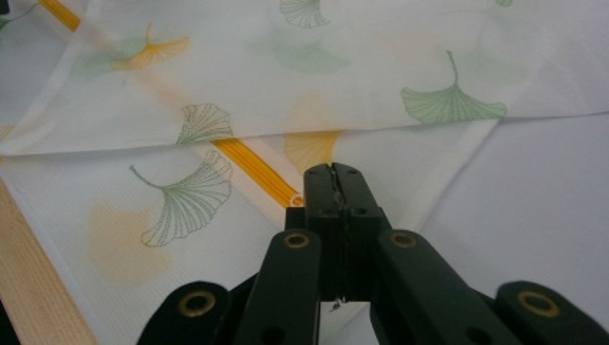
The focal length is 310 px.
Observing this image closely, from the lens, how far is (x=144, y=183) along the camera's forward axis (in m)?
0.163

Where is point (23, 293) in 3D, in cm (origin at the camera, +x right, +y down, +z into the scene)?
(-14.2, 6.2, 15.7)

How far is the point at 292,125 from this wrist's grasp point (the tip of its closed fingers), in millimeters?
73

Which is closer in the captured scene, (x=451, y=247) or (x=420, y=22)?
(x=451, y=247)

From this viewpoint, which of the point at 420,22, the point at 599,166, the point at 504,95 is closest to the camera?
the point at 599,166

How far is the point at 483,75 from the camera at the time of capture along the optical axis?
188 millimetres

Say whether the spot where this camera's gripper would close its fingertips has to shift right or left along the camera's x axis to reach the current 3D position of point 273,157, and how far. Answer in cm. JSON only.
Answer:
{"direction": "left", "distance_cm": 2.5}

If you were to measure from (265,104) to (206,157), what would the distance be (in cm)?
4.7

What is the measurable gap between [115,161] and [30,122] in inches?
2.92

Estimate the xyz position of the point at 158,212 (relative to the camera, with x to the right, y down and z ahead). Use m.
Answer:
(-0.072, 0.020, 0.153)

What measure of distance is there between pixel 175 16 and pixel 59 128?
119 millimetres

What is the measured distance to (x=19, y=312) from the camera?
0.152m

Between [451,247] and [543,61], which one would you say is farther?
[543,61]

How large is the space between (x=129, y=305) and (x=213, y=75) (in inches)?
5.48

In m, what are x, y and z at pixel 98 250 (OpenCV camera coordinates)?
(-0.098, 0.037, 0.147)

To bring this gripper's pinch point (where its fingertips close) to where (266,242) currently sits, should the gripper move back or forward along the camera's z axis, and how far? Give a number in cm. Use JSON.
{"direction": "forward", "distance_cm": 3.0}

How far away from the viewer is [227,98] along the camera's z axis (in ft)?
0.624

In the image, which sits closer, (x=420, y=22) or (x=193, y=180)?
(x=193, y=180)

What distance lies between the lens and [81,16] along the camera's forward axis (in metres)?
0.251

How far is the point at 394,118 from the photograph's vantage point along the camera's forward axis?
175mm

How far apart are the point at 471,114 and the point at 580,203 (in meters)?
0.066

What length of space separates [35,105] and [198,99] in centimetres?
11.1

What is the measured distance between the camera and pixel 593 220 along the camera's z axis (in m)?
0.141

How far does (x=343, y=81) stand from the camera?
0.193m

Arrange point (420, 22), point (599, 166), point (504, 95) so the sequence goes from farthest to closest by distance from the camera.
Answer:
point (420, 22)
point (504, 95)
point (599, 166)

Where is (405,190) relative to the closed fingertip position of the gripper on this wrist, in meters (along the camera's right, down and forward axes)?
(0.041, 0.002, 0.039)

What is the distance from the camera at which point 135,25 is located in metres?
0.241
